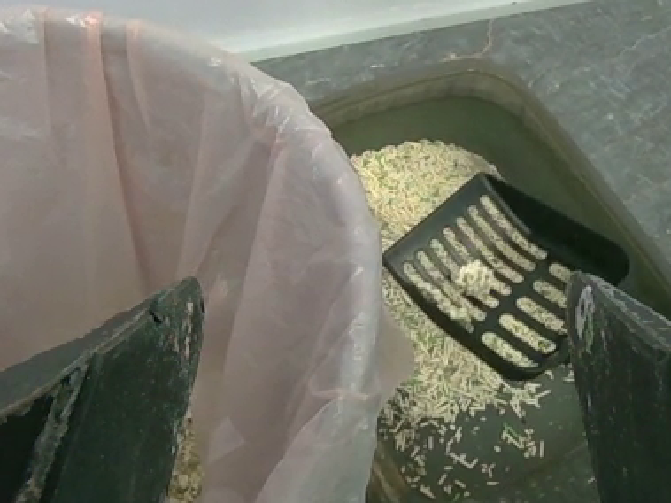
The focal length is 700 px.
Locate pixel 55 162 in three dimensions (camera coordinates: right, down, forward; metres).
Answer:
(-0.123, -0.040, 0.315)

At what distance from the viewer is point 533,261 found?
39.6 centimetres

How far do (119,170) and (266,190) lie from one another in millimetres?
107

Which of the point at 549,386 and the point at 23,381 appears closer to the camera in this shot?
the point at 23,381

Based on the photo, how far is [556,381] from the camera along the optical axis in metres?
0.48

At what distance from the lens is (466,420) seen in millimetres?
462

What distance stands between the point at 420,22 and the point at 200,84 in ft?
1.59

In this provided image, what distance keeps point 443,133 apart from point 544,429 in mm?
248

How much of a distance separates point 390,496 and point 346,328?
189 mm

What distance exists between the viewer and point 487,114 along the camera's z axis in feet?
1.76

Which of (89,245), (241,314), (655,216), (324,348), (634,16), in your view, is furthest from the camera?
(634,16)

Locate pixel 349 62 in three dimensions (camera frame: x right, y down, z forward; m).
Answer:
(0.014, -0.181, 0.656)

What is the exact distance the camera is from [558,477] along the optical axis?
1.243 ft

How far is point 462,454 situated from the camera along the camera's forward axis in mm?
451

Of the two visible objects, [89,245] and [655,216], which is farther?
[655,216]

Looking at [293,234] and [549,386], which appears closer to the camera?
[293,234]

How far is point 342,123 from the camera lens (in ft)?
1.72

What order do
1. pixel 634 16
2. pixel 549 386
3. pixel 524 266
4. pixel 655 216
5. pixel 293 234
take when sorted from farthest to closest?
pixel 634 16, pixel 655 216, pixel 549 386, pixel 524 266, pixel 293 234

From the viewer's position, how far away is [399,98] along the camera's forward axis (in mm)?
528

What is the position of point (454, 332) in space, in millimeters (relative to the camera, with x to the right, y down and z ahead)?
(63, 42, 367)

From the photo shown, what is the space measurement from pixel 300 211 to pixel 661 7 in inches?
26.12

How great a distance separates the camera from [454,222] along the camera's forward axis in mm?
401

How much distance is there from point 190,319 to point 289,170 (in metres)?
0.10
